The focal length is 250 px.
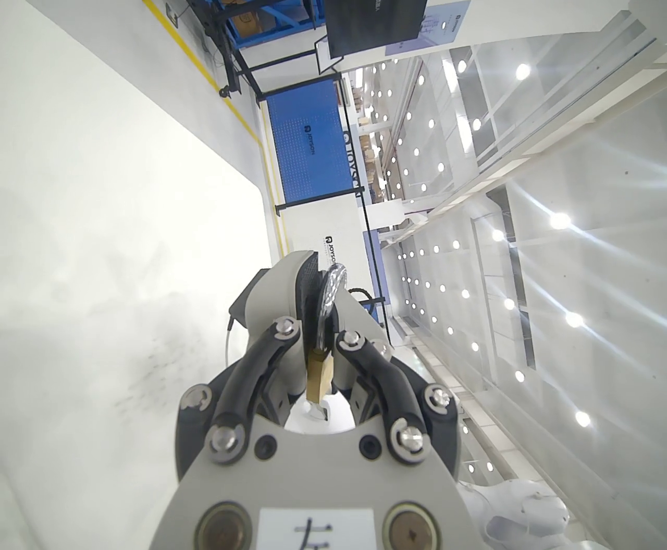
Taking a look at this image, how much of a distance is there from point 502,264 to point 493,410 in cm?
331.2

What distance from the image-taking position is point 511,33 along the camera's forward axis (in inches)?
106.96

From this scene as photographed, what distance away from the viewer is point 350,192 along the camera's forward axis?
3185mm

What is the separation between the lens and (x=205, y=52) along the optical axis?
191.9 cm

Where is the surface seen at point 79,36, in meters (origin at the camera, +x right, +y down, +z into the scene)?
(-0.980, -0.955, 0.848)

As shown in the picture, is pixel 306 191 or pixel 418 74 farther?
pixel 418 74

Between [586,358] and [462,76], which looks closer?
[586,358]

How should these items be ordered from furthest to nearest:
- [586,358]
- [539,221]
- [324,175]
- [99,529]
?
[539,221]
[586,358]
[324,175]
[99,529]

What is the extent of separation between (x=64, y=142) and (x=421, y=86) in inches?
289.62

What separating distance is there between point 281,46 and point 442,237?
557.1 centimetres

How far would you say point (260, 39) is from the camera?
2.403 m

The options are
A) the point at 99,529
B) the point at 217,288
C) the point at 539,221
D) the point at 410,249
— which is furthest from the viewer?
the point at 410,249

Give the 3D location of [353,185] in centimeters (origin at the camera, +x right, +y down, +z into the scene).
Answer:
(38.3, -115.9, 320.0)

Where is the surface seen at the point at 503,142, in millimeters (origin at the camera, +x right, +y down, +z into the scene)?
(3527, -2602, 4702)

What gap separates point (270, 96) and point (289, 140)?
660 mm

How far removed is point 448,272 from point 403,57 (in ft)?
16.346

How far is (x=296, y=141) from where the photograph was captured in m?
3.241

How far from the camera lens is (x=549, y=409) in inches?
173.30

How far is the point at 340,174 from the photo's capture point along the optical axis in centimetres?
320.5

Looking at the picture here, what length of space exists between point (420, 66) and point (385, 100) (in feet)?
3.489

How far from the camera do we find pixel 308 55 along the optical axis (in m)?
2.766

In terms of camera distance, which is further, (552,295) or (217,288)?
(552,295)

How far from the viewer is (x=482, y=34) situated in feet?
8.866
